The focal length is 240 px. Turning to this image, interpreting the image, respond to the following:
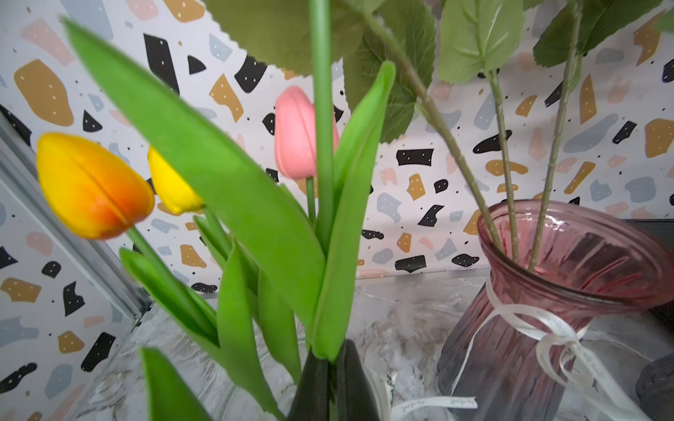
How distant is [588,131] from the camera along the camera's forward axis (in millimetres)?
330

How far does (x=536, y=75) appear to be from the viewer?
0.953 ft

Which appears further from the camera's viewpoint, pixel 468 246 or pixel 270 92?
pixel 468 246

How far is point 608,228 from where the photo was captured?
16.0cm

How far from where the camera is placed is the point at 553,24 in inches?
6.92

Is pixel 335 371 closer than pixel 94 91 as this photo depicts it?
Yes

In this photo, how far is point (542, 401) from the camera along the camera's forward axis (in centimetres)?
17.2

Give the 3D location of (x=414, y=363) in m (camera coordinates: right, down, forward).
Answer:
(0.106, 0.174, 0.306)

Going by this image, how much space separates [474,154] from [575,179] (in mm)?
181

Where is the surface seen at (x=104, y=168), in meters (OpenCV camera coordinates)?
(-0.100, -0.021, 0.103)

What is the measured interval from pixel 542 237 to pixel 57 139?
0.285 m

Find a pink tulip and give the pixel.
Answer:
(297, 134)

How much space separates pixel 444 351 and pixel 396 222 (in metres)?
0.180

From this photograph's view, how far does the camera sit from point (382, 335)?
1.116 ft

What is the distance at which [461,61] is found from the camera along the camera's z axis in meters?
0.169

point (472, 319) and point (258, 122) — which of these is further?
point (258, 122)

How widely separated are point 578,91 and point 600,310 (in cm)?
31.4

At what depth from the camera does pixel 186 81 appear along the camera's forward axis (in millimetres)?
262
